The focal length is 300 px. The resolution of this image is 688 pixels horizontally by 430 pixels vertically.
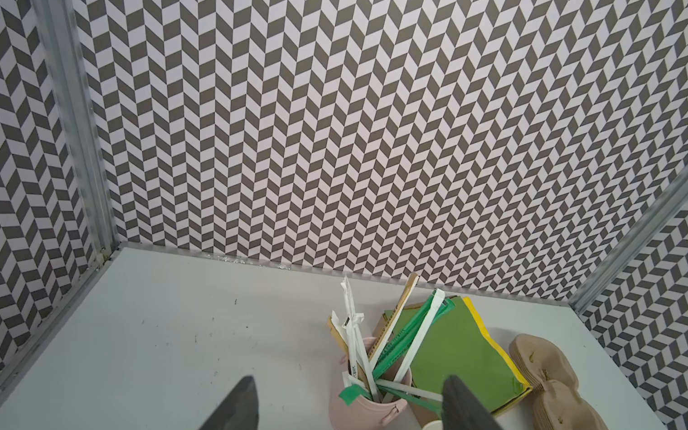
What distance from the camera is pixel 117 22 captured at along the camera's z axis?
0.43m

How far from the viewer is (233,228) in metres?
0.64

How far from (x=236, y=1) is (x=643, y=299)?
3.446 feet

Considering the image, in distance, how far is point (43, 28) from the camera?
399 millimetres

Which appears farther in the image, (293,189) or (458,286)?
(458,286)

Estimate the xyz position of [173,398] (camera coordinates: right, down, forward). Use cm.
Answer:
(-24.4, 24.6, 43.0)

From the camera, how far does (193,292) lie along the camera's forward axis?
573mm

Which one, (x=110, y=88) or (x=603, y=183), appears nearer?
(x=110, y=88)

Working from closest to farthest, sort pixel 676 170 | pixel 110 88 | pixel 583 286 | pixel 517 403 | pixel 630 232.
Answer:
pixel 110 88 < pixel 517 403 < pixel 676 170 < pixel 630 232 < pixel 583 286

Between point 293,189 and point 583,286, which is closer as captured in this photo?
point 293,189

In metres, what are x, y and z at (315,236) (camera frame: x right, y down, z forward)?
(-0.062, 0.047, 0.673)

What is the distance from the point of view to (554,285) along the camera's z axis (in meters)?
0.84

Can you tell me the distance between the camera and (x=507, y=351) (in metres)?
0.67

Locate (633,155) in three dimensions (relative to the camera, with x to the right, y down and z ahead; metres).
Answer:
(0.608, -0.120, 0.654)

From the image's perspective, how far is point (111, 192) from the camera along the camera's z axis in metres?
0.57

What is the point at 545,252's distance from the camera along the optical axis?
0.78 m

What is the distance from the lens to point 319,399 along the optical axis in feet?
1.59

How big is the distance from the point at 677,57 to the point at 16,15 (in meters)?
1.02

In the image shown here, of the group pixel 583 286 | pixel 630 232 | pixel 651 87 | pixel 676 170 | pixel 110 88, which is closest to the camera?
pixel 110 88

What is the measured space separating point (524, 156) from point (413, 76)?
0.29 m

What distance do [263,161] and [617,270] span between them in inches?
36.12

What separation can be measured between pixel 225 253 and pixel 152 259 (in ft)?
0.46

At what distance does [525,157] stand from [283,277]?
556 millimetres
